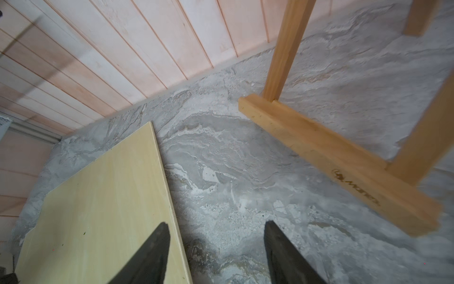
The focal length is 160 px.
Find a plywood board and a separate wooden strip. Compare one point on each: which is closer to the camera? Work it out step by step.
Plywood board: at (104, 210), depth: about 28.9 cm
Separate wooden strip: at (352, 167), depth: about 13.4 cm
Depths: 13.4 < 28.9
Closer to the camera: separate wooden strip
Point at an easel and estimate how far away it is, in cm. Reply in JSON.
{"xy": [382, 182], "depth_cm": 12.4}
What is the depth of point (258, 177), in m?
0.224
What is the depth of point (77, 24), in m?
0.320
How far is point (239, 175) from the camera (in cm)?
23.8
